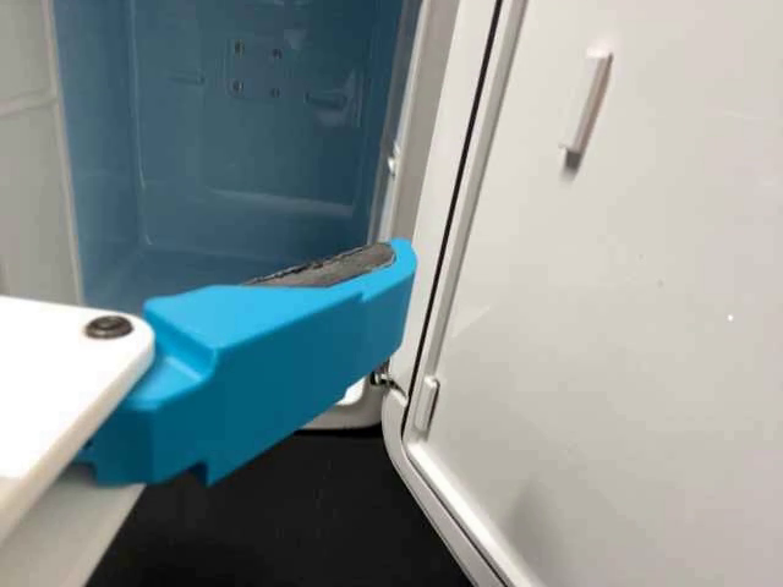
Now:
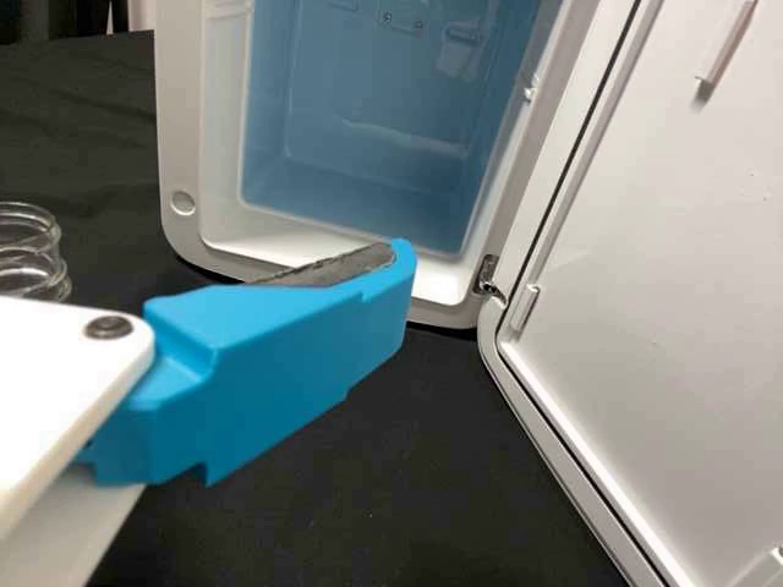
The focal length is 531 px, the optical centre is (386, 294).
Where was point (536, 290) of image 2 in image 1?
[436, 384]
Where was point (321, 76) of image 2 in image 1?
[174, 154]
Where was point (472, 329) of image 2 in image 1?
[377, 426]
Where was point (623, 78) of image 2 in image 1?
[485, 148]
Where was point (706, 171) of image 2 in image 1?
[589, 253]
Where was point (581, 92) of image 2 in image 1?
[445, 163]
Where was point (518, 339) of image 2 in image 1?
[425, 439]
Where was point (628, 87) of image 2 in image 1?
[491, 157]
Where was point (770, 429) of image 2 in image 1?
[716, 565]
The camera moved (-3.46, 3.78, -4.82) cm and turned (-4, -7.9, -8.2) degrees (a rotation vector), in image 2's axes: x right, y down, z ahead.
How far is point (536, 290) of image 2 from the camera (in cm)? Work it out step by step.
Match in image 1: (436, 384)
Lens distortion: small
Corrected for the turn = (436, 384) rotated by (4, 7.9, 8.2) degrees = (499, 359)
Shift in y = 359 - 290 = 69 px
Pixels from centre = 359 - 294 = 65 px
Depth = (focal length * move down - pixels from centre * move ahead) / shift = (531 * 3.78 - 65 * (-4.82)) / 69 = (2007.18 - (-313.3)) / 69 = 2320.48 / 69 = 33.6 cm
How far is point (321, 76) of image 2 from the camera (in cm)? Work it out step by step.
Match in image 1: (174, 154)
Lens distortion: small
Corrected for the turn = (174, 154) rotated by (4, 7.9, 8.2) degrees = (275, 97)
Shift in x = 275 - 321 = -46 px
Pixels from centre = 275 - 386 = -111 px
Depth = (focal length * move right - pixels from centre * move ahead) / shift = (531 * (-3.46) - (-111) * (-4.82)) / (-46) = (-1837.26 - 535.02) / (-46) = -2372.28 / (-46) = 51.6 cm
